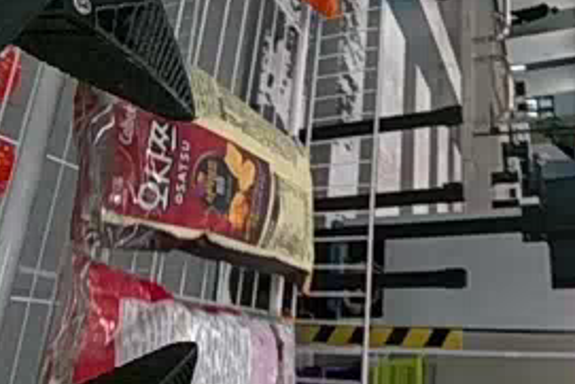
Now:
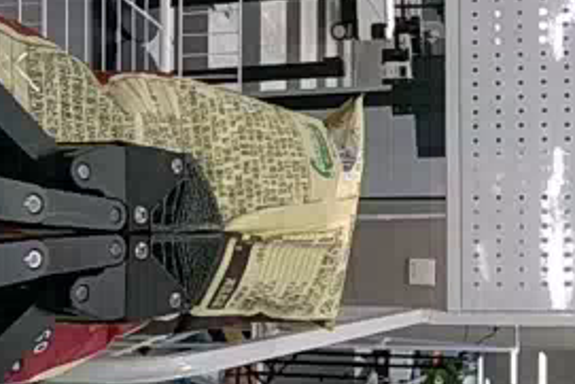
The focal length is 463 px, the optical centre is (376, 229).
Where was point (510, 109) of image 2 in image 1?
out of view
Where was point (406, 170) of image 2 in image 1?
[535, 301]
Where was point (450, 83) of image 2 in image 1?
out of view
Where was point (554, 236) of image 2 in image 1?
out of view
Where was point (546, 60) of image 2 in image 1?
out of view
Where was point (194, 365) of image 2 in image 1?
out of view
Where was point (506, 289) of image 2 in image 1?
out of view
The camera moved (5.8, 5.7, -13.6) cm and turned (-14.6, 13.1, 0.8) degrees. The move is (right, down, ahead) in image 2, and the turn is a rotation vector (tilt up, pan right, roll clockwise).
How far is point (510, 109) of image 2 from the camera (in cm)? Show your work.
Same point in image 1: out of view, so can't triangulate
Depth ≈ 51.6 cm
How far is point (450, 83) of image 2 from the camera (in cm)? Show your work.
Same point in image 1: out of view, so can't triangulate
Depth ≈ 52.2 cm
